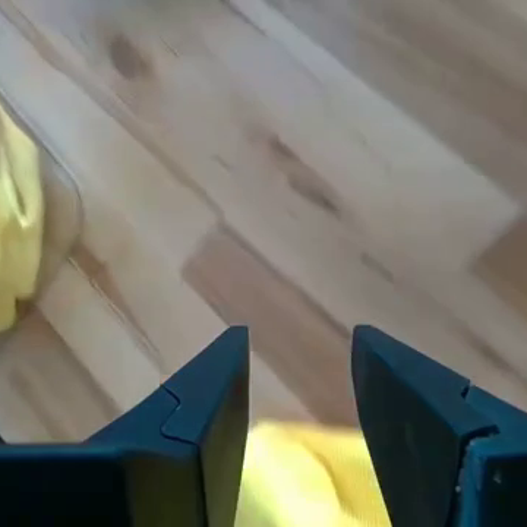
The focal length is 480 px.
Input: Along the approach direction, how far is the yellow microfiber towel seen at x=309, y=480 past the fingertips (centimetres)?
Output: Roughly 6.7 cm.
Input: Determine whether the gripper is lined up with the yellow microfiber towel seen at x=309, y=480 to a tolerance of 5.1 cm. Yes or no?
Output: No.
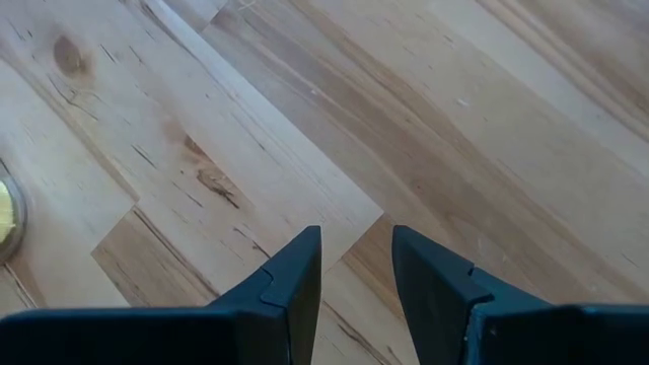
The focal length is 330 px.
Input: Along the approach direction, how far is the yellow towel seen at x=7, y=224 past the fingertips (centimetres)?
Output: Roughly 8.0 cm.
